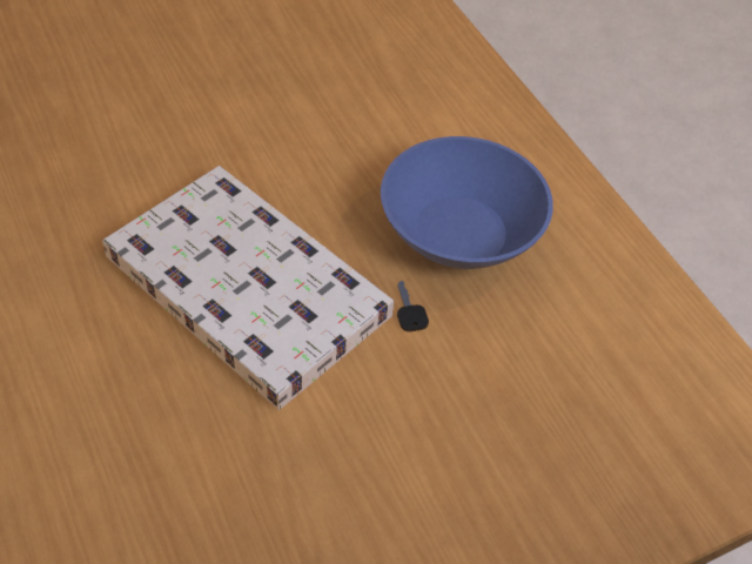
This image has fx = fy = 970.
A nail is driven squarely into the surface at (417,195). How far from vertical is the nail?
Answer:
50°
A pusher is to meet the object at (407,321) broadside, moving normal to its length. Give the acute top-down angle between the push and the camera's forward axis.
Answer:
77°
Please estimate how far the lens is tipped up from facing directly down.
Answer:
39°
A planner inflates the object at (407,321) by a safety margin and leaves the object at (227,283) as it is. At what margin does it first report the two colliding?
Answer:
0.5 centimetres
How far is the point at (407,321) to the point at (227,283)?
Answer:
16.1 centimetres
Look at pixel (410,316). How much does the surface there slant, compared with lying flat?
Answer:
1°
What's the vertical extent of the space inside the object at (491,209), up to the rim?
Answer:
4.7 centimetres
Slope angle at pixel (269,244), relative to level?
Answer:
0°
